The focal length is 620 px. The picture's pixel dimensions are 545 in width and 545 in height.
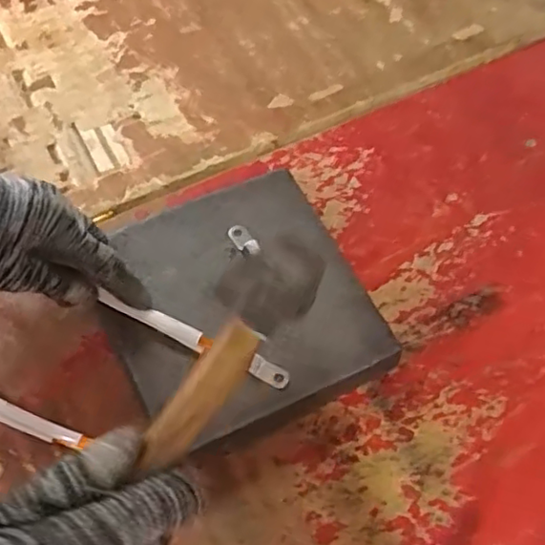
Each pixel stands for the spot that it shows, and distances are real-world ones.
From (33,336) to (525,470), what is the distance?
33.4 centimetres

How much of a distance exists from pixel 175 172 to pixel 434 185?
0.205 metres

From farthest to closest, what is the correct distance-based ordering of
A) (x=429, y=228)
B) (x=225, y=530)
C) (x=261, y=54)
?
1. (x=261, y=54)
2. (x=429, y=228)
3. (x=225, y=530)

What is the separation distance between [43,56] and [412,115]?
327mm

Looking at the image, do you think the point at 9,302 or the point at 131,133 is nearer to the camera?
the point at 9,302

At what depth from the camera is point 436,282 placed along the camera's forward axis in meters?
0.458

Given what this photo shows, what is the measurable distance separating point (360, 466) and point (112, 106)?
1.147 feet

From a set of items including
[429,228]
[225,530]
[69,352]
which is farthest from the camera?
[429,228]

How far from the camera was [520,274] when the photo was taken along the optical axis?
1.520ft

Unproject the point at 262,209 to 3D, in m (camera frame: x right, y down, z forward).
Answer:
(-0.008, -0.045, 0.448)

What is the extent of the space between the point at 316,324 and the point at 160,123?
0.226 m

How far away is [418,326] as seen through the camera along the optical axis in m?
0.439

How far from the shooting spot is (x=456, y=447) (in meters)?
0.401

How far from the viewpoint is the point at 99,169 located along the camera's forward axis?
0.486m

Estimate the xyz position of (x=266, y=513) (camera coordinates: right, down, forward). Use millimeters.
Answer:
(-4, 147, 378)

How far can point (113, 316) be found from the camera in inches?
15.52

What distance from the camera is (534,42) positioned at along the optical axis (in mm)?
581

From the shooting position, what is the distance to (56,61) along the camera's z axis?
54.1 centimetres

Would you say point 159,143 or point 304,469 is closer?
point 304,469

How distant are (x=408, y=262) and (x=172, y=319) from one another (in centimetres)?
18.4

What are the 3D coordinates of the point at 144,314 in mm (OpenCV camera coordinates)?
(-80, 26, 386)

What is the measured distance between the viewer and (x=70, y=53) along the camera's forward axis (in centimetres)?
54.7

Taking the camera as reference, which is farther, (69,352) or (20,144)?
(20,144)
